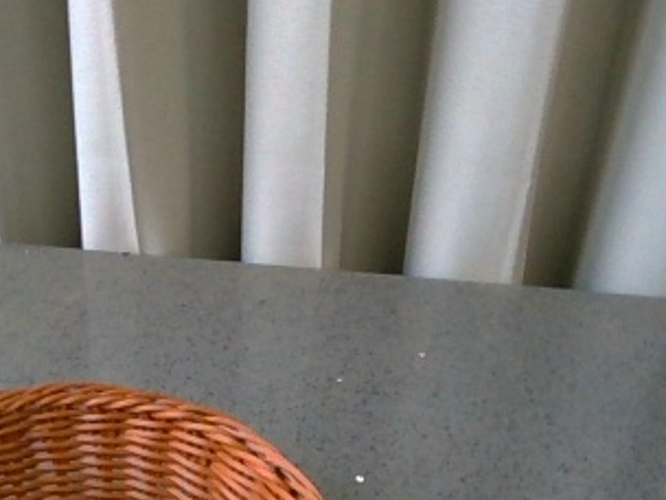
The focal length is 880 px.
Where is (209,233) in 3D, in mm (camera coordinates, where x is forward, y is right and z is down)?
(711, -102, -13)

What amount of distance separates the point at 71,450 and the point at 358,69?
13.95 inches

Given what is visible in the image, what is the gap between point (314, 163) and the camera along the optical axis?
2.133 ft

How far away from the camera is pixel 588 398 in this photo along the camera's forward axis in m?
0.563

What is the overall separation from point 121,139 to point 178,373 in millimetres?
184

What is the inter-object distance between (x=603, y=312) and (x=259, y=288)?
0.827ft

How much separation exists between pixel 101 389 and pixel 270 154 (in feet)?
0.948

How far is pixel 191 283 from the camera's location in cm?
65.7

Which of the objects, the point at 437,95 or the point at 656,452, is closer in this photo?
the point at 656,452

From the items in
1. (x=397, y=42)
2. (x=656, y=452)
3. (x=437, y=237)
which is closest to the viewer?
(x=656, y=452)

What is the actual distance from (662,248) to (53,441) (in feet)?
1.580

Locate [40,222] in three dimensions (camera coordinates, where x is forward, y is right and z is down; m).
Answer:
(0.708, -0.243, -0.023)

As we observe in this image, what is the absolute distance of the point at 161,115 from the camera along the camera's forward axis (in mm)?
629

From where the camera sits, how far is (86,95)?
0.615m

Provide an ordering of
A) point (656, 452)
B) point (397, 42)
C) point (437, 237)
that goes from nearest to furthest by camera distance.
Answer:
1. point (656, 452)
2. point (397, 42)
3. point (437, 237)

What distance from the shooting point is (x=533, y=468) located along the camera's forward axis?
49.7 centimetres

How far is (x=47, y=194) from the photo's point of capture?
70.1cm

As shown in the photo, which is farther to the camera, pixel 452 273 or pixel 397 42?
pixel 452 273

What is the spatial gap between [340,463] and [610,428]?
16.9 centimetres

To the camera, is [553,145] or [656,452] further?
[553,145]

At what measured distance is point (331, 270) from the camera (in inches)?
27.39

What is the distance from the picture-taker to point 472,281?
694 mm

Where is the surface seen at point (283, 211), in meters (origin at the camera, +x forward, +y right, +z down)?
(0.675, -0.039, -0.029)
